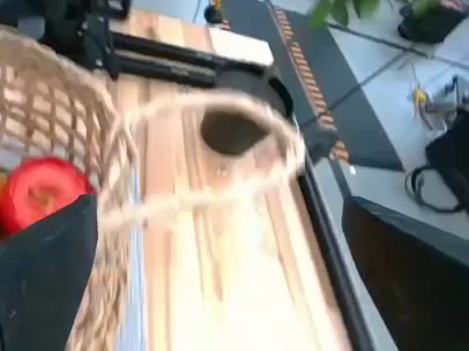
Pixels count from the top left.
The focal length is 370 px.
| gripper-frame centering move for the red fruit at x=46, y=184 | Left: 12.8 centimeters, down: 7.8 centimeters. |
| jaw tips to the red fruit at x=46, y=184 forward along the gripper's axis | 17.6 centimeters. |
